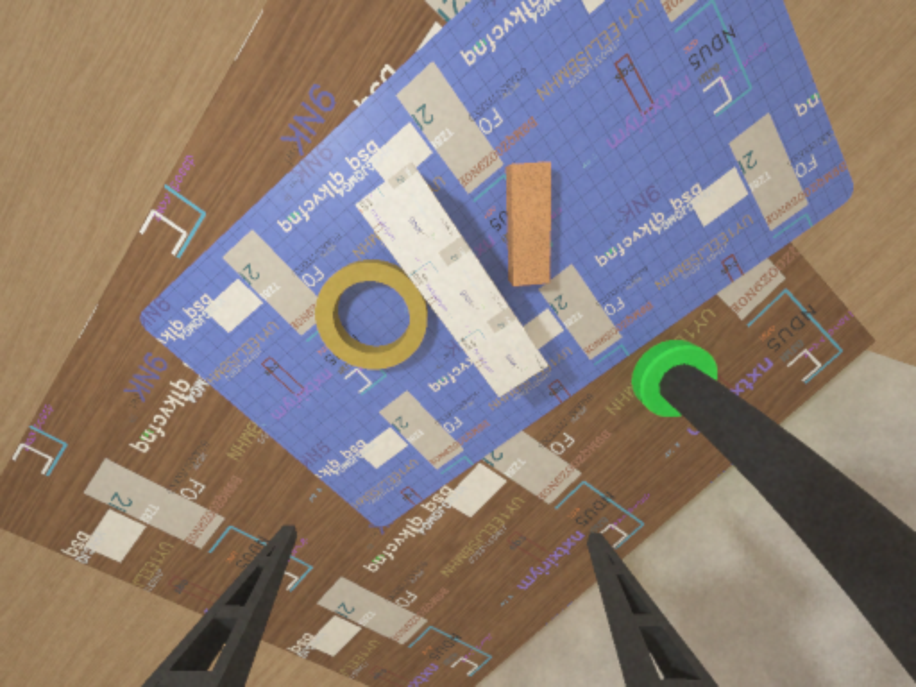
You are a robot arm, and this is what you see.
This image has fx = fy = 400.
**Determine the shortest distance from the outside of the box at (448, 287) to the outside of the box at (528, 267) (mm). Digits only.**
15

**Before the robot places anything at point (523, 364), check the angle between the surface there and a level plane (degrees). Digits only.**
0

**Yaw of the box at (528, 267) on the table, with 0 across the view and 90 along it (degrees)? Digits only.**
86

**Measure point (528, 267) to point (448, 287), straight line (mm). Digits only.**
101

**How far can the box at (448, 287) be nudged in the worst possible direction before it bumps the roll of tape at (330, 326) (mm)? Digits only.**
10

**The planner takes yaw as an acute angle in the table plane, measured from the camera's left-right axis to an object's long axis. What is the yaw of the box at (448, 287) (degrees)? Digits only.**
55

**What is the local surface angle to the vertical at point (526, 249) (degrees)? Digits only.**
90

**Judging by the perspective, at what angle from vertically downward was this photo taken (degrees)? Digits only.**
20

